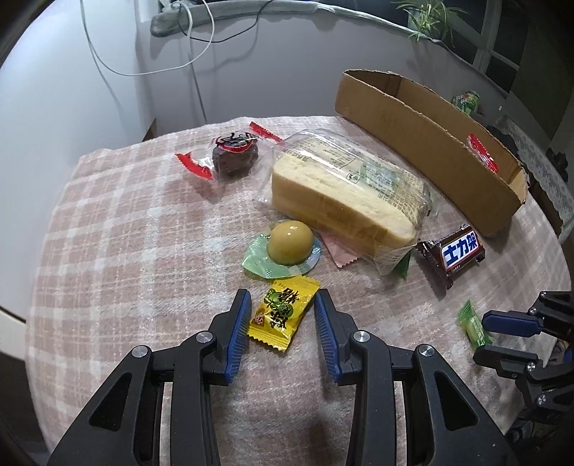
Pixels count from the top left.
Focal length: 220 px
Q: the small yellow packet how wide
No need to be exact.
A: About 0.02 meters, judging by the image.
Q: From the small yellow packet at pixel (278, 317), how far is the cardboard box at pixel (403, 114)? No need to be exact.
A: Roughly 0.21 meters in a straight line.
Q: Along the viewing direction, how far away is the round yellow snack? No need to be exact.
A: About 0.13 meters from the camera.
Q: Compute the depth of the small yellow packet in camera coordinates. No need to be exact.
A: The small yellow packet sits about 0.11 meters away.
